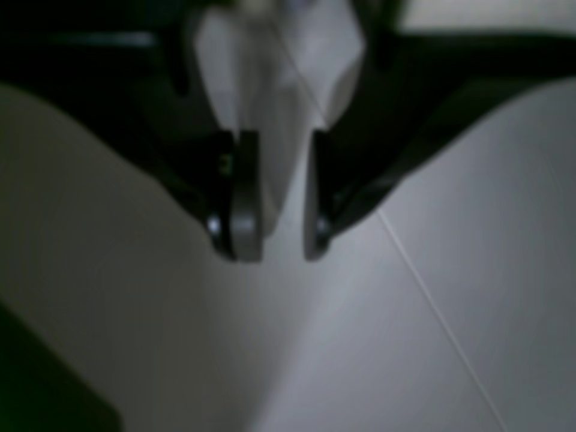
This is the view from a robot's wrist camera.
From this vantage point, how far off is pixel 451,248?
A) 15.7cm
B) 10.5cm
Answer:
A
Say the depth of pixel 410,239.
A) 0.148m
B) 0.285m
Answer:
A
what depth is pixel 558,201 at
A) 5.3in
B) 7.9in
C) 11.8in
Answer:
B
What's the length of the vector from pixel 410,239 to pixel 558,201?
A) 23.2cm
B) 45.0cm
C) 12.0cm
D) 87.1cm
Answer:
C
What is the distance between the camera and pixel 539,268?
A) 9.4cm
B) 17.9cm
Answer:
B
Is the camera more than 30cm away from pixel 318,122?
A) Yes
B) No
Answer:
B
